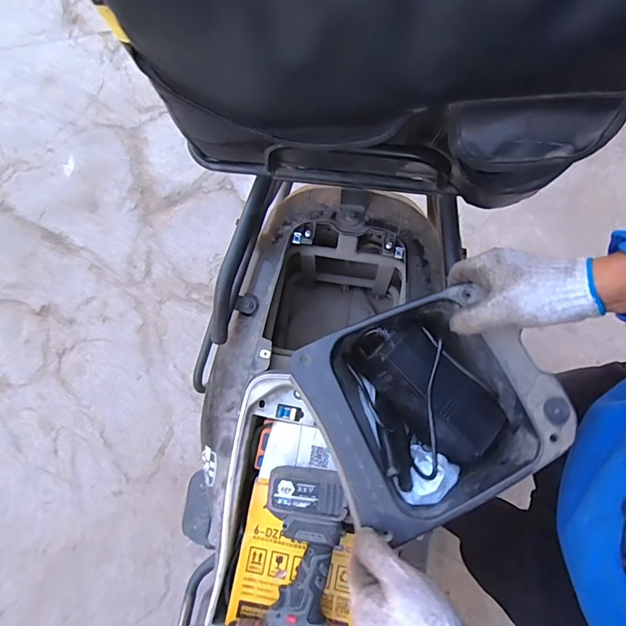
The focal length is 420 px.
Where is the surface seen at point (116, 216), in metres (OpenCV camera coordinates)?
(-0.681, -0.333, 1.469)

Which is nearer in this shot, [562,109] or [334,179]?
[562,109]

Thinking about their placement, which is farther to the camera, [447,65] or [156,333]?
[156,333]

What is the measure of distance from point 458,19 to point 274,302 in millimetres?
440

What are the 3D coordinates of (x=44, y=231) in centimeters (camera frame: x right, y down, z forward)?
(-91.9, -28.0, 145.4)

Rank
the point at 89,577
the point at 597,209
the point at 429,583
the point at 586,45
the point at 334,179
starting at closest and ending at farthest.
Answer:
the point at 586,45 < the point at 429,583 < the point at 334,179 < the point at 89,577 < the point at 597,209

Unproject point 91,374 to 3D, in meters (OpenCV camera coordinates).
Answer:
(-0.694, 0.192, 1.328)

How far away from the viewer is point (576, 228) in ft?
4.49

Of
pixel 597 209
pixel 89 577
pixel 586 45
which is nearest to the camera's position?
pixel 586 45

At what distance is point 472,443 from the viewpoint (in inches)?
17.26

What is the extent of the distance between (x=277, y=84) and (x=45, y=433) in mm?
1323

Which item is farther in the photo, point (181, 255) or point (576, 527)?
point (181, 255)

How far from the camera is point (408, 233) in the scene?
66.8 centimetres

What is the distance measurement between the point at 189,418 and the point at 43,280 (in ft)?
2.27

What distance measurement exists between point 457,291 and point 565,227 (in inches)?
45.73

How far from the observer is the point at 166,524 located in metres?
1.23

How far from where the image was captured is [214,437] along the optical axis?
0.66 metres

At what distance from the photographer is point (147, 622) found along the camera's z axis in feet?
3.78

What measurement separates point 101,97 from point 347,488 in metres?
1.72

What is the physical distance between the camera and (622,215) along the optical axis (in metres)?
1.39

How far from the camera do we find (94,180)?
1500 mm

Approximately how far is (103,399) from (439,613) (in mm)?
1212

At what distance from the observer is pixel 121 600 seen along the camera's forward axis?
1169mm
